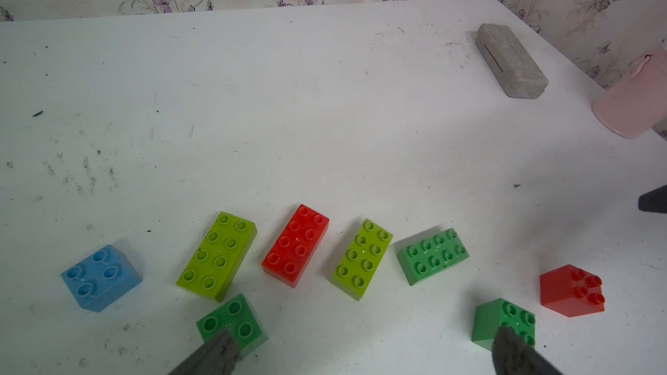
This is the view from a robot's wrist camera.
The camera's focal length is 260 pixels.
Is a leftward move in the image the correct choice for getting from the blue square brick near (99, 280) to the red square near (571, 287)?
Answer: no
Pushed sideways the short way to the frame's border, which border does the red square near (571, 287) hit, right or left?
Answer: right
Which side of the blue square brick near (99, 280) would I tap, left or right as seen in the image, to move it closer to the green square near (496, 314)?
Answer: left
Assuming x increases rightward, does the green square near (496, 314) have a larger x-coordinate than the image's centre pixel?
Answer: yes
